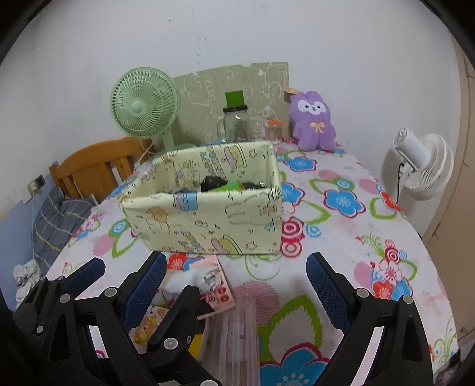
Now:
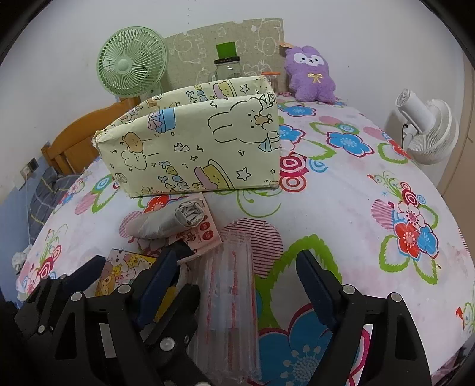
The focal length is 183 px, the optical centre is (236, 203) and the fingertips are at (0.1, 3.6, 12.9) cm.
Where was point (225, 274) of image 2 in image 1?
[237, 325]
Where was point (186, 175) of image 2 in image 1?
[204, 243]
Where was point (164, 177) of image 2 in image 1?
[184, 242]
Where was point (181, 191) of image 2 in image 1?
[198, 253]
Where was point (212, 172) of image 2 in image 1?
[225, 242]
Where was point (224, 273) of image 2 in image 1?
[236, 325]
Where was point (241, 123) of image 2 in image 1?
[252, 212]
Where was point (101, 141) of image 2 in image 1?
[128, 207]
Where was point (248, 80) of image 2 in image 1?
[256, 145]
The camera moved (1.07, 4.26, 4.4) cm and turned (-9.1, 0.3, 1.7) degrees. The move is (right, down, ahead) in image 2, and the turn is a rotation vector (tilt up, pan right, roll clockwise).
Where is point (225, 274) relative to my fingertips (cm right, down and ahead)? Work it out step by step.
Match in image 1: (237, 325)
Lens distortion: too large to triangulate
Estimated depth ~ 11.3 cm
Right of the camera ~ -0.7 cm
Down from the camera ~ 4.6 cm
From the fingertips = (right, down, depth) - fingertips = (-0.7, 4.6, 11.3) - (0.1, 3.6, 12.9) = (-0.8, 1.0, -1.6) cm
Would closing now pinch that exact spot? yes
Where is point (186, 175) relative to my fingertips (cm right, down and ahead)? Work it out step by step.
Match in image 1: (204, 243)
Lens distortion: small
Corrected for the turn = (204, 243) rotated by (9.1, -0.3, -1.7) degrees = (204, 214)
Parallax in y = 214 - 175 = 39 px
Pixels from centre = 214 - 203 = 11 px
Depth = (focal length * move down - pixels from centre * move ahead) / parallax = (183 * 4.26 - 11 * 4.4) / 39 = (779.58 - 48.4) / 39 = 731.18 / 39 = 18.7 cm
Right of the camera = (x - centre x) * depth / focal length = (186 - 236) * 18.7 / 183 = -5.1 cm
Down from the camera = (y - centre y) * depth / focal length = (175 - 203) * 18.7 / 183 = -2.9 cm
From the fingertips = (right, down, depth) - fingertips = (-5.1, -2.9, 18.7) - (0.1, 3.6, 12.9) = (-5.2, -6.5, 5.8) cm
Would closing now pinch that exact spot? no
